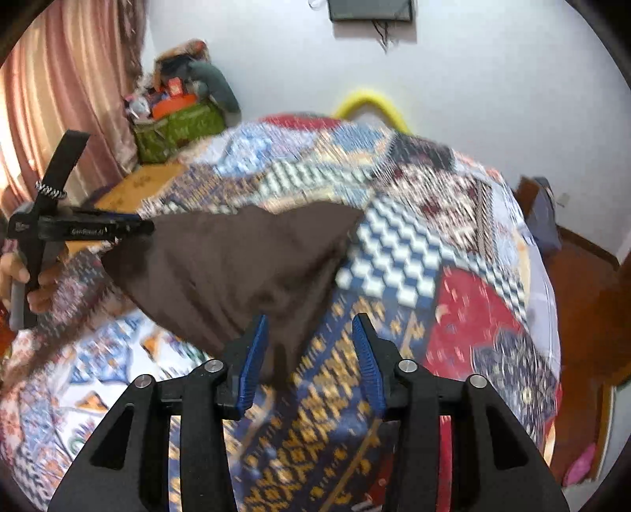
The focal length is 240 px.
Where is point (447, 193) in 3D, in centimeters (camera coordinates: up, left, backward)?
(11.8, -24.4, -36.7)

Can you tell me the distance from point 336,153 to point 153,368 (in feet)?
1.657

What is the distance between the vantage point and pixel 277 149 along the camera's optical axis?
511mm

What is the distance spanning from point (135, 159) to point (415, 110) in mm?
1853

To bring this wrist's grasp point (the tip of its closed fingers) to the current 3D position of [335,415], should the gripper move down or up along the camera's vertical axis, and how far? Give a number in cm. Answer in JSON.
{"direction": "down", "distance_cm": 6.2}

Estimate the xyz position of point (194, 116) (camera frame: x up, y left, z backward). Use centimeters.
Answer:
(91.0, 71.9, -121.1)

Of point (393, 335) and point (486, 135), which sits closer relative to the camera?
point (393, 335)

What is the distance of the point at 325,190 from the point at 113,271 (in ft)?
0.991

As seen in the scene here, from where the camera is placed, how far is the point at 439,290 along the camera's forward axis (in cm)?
18.5

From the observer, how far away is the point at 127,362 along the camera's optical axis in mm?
158

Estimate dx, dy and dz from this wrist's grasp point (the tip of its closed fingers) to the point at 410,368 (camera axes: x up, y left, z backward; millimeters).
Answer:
(0, -34, 57)

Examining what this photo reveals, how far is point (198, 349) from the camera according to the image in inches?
6.96

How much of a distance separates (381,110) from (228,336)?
4.241ft

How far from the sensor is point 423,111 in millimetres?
960

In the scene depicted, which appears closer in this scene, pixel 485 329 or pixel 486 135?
pixel 485 329

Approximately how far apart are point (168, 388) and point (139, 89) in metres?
2.138

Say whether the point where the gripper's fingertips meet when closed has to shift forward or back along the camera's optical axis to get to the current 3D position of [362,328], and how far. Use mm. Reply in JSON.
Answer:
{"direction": "back", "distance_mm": 28}

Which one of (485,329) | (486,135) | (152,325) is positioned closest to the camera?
(485,329)

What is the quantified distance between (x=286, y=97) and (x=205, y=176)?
40.71 inches

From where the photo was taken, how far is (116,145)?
1.194m

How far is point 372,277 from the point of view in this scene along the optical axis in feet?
0.679

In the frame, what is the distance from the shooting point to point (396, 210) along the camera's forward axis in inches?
10.37

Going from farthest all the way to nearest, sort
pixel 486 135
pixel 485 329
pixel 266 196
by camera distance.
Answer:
pixel 486 135 > pixel 266 196 > pixel 485 329

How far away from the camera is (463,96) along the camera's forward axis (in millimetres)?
795

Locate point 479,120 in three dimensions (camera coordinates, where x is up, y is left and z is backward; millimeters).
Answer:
(700, -853, -837)

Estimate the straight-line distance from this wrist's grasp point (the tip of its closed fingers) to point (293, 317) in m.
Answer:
0.046

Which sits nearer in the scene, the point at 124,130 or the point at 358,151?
the point at 358,151
